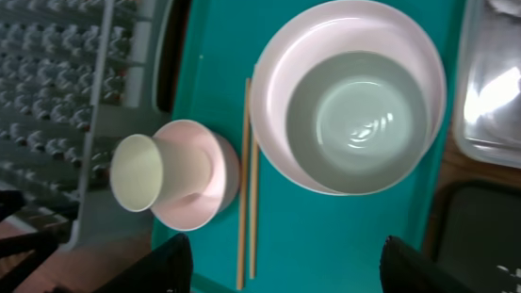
[request] For alignment with the white plate located at [347, 25], what lateral step should the arm take?
[reply] right: 0.059m
[request] How far forward is the white plate located at [347, 25], measured from the fingertips along where the gripper points?
[reply] about 0.247m
